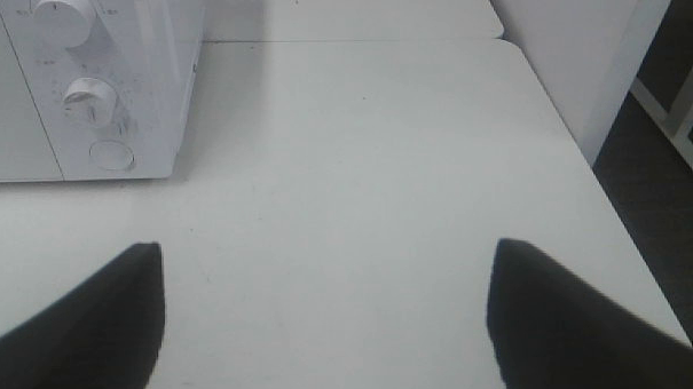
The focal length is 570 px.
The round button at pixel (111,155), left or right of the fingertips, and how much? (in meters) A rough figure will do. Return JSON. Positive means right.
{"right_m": -0.17}
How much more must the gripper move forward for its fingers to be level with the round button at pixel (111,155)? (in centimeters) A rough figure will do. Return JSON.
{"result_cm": 35}
